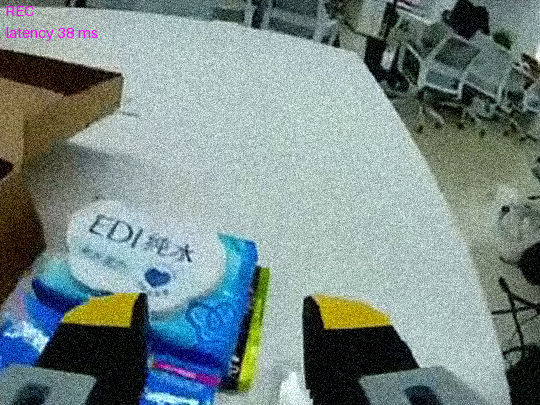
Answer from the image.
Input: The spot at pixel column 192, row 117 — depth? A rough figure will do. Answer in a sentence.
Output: From where the picture was taken, the spot at pixel column 192, row 117 is about 0.45 metres away.
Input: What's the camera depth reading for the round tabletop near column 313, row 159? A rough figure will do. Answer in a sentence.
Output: The camera's distance to the round tabletop near column 313, row 159 comes out to 0.44 metres.
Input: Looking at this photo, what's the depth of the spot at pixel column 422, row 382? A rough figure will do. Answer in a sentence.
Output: The depth of the spot at pixel column 422, row 382 is 0.06 metres.
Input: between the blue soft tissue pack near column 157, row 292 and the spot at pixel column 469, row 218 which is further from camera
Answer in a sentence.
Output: For the blue soft tissue pack near column 157, row 292 versus the spot at pixel column 469, row 218, the deeper object is the spot at pixel column 469, row 218.
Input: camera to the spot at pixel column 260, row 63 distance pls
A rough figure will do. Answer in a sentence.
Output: From the lens, the spot at pixel column 260, row 63 is about 0.66 metres away.
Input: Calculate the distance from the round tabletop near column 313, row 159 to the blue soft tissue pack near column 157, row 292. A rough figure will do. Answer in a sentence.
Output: Between the round tabletop near column 313, row 159 and the blue soft tissue pack near column 157, row 292, the distance is 0.31 metres.
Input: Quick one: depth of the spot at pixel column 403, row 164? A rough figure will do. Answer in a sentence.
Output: The estimated depth of the spot at pixel column 403, row 164 from the camera is 0.50 metres.
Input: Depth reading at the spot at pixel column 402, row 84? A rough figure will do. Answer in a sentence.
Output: The estimated depth of the spot at pixel column 402, row 84 from the camera is 2.77 metres.
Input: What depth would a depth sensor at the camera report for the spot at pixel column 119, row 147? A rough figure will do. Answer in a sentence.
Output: The spot at pixel column 119, row 147 appears at a camera distance of 0.37 metres.
